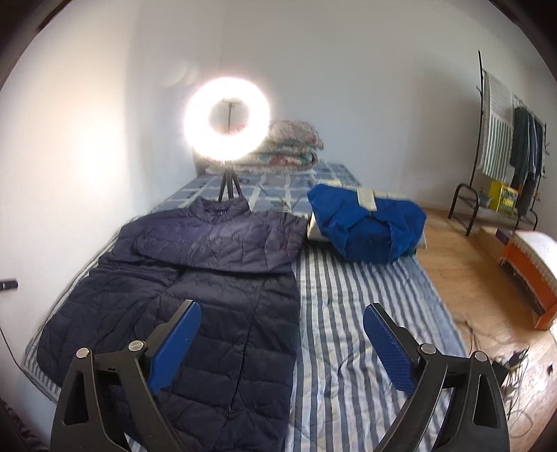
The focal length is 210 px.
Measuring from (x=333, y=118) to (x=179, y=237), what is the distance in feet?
4.89

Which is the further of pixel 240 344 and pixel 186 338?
pixel 240 344

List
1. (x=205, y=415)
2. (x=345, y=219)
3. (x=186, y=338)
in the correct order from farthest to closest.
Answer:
(x=345, y=219) → (x=205, y=415) → (x=186, y=338)

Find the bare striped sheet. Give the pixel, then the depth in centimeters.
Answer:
(341, 313), 38.1 centimeters

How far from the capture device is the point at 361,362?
287 millimetres

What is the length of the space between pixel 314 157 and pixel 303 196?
1.425 ft

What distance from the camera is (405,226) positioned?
46.0 centimetres

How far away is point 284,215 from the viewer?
25.08 inches

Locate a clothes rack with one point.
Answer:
[508,146]

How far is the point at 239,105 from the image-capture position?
616 mm

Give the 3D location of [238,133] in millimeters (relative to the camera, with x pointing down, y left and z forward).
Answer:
(-358, 130, 648)

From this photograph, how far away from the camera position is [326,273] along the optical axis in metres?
0.48

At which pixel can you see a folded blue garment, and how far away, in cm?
(366, 223), 48.5 cm

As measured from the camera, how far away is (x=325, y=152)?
1.61m

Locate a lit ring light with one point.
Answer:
[228,118]

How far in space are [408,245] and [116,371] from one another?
539mm

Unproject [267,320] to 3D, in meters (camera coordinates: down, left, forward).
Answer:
(0.129, 0.016, 0.325)

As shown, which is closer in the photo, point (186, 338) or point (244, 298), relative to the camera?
point (186, 338)

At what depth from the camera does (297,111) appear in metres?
1.46

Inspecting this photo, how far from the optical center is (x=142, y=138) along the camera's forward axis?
680mm

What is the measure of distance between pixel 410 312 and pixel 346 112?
158.9cm
